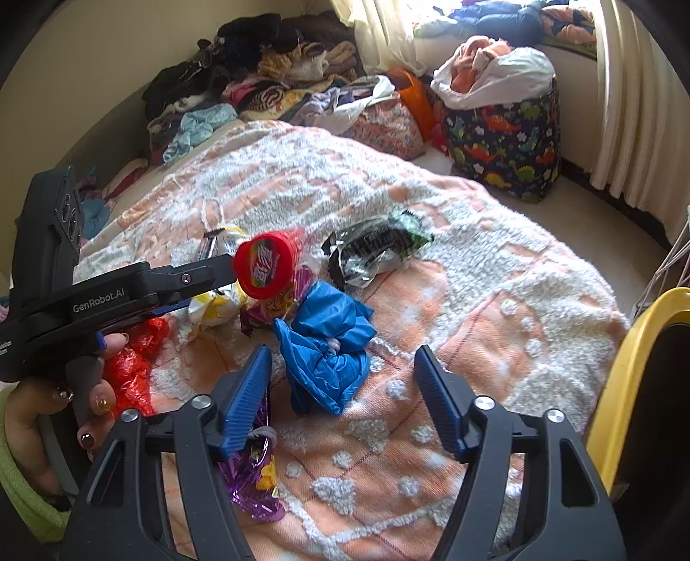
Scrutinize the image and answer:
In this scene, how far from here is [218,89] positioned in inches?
43.42

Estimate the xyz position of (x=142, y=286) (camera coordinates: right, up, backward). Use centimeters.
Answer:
(-8.6, -0.1, -9.0)

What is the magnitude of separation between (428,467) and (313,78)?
5.587 feet

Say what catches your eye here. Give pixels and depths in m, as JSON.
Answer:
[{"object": "crumpled blue bag", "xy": [328, 345], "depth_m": 0.132}]

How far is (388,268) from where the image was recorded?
17.3cm

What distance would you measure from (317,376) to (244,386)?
4.3cm

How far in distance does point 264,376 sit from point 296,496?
0.073m

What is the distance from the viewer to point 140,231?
40.0 centimetres

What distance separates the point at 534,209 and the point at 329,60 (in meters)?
1.377

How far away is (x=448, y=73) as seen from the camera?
2.306 feet

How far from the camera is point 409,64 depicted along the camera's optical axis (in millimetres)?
1100

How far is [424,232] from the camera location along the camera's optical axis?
0.173 meters

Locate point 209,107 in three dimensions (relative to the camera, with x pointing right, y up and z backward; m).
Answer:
(-0.762, 1.001, -1.114)

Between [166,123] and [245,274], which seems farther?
[166,123]

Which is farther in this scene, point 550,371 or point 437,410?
point 550,371

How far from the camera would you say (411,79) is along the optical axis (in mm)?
1068

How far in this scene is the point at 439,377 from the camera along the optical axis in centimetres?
9.0

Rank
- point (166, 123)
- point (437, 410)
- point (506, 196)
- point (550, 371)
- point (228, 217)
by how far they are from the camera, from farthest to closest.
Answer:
point (166, 123) > point (506, 196) > point (228, 217) > point (550, 371) > point (437, 410)
